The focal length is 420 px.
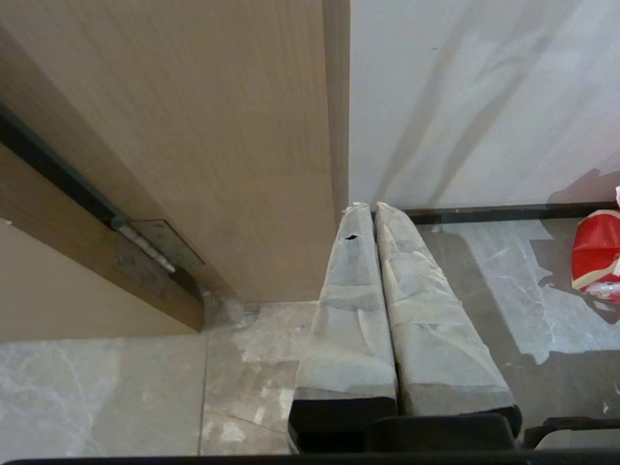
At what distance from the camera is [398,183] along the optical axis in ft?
2.323

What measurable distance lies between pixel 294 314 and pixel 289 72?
564 millimetres

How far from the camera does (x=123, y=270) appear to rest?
0.498 m

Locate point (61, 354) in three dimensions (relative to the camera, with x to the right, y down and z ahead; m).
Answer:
(-0.438, 0.215, 0.765)

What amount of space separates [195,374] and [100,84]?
56.7 centimetres

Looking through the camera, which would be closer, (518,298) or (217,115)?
(217,115)

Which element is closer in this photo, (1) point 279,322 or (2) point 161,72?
(2) point 161,72

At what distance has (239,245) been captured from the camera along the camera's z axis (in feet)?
1.732

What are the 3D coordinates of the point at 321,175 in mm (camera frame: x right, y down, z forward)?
(11, -50, 375)

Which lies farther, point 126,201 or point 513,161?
point 513,161

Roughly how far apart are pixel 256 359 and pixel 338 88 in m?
0.562

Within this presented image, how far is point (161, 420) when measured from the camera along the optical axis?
2.321ft

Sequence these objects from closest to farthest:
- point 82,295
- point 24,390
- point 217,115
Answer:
point 217,115
point 82,295
point 24,390

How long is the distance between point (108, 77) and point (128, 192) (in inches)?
6.52

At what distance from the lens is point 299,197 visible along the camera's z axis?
0.414 m

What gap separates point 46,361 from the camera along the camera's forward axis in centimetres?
76.4

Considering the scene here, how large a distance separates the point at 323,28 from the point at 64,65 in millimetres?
160

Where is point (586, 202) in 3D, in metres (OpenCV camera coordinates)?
(0.535, -0.058, 0.780)

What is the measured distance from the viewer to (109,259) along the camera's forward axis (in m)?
0.468

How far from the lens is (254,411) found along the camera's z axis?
0.708 metres

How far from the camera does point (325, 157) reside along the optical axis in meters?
0.349

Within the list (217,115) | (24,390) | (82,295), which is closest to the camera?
(217,115)

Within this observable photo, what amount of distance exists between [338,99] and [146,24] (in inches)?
5.05
